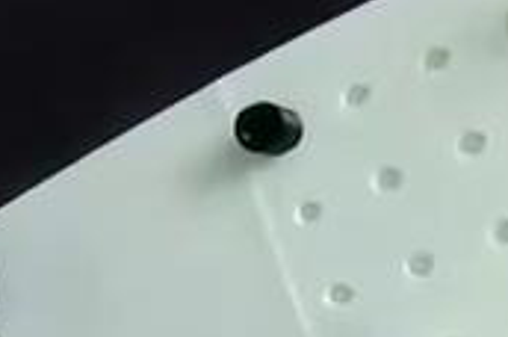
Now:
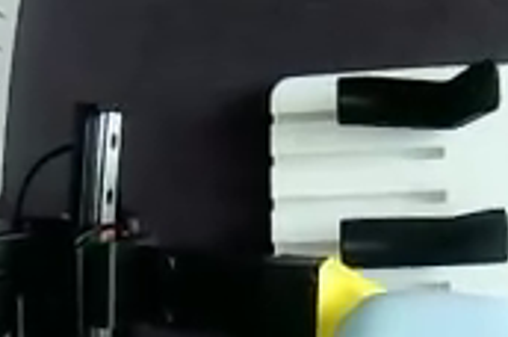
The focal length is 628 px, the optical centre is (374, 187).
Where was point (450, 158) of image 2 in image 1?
out of view
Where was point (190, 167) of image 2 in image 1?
out of view
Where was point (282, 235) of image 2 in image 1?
out of view
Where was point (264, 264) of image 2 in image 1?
moved
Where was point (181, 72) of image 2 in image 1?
out of view
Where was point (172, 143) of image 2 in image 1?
out of view
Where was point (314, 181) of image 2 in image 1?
out of view
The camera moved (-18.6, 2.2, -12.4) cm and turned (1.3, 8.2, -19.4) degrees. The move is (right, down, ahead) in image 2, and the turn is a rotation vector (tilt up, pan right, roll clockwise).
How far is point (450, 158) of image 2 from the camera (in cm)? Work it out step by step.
Match in image 1: out of view, so can't triangulate
Depth ~ 27.7 cm
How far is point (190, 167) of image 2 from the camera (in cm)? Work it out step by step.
Match in image 1: out of view, so can't triangulate
Depth ~ 29.9 cm
